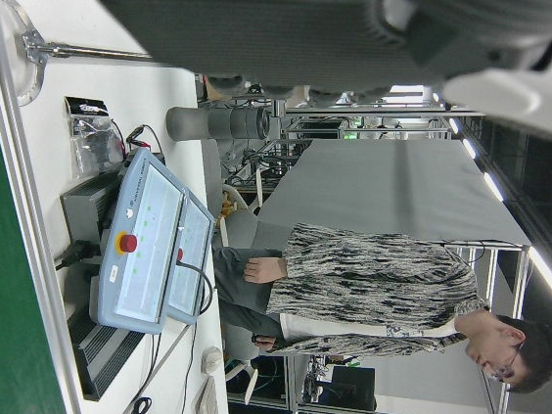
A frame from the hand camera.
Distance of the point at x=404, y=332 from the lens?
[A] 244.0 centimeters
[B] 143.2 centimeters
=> [B] 143.2 centimeters
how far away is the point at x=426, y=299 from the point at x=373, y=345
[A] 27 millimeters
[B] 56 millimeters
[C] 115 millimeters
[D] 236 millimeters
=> [D] 236 millimeters
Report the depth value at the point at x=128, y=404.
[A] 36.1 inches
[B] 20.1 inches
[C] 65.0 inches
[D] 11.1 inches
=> [A] 36.1 inches
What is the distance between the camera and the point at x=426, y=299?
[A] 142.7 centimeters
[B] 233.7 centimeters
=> [A] 142.7 centimeters
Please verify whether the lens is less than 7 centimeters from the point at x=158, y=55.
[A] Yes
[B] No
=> [B] No
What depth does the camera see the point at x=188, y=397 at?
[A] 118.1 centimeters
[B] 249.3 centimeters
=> [A] 118.1 centimeters
